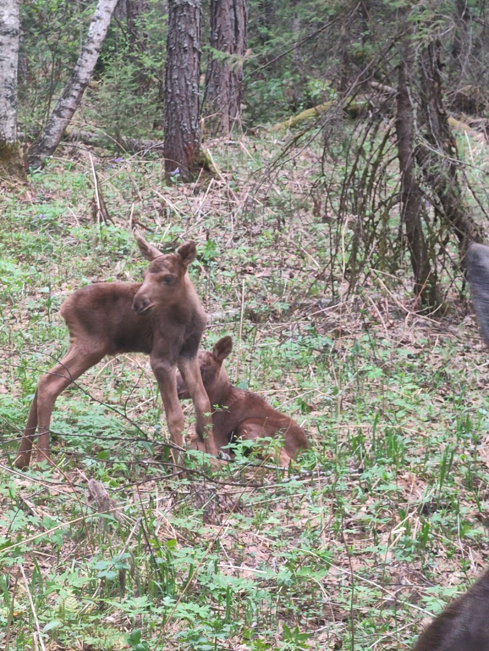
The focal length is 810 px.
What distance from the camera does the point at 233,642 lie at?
418 cm

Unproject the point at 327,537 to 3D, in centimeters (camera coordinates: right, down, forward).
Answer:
(56, 143, 545)

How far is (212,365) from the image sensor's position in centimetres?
775

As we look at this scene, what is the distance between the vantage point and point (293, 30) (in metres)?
22.6

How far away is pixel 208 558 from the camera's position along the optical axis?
483cm

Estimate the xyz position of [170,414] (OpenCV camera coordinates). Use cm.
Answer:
(-62, 74, 679)

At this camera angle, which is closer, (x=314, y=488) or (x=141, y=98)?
(x=314, y=488)

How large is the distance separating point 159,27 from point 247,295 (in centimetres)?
1321

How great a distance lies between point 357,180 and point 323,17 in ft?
9.10

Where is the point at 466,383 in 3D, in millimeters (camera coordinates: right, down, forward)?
(2313, 603, 8461)

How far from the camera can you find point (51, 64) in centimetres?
2123

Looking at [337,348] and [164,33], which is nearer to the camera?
[337,348]

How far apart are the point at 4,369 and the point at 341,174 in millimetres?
6357

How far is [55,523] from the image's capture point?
512 cm

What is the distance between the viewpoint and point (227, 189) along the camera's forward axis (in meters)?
13.7

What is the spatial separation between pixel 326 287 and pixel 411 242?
122cm

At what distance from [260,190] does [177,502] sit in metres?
6.55

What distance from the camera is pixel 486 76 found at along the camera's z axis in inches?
347

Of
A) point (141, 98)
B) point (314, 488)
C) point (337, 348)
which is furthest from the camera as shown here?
point (141, 98)

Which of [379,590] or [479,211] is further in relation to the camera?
[479,211]

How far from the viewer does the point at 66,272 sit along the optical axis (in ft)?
36.5

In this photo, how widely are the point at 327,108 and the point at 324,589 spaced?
7.01 meters

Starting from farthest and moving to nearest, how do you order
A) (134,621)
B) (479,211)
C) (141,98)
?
(141,98)
(479,211)
(134,621)
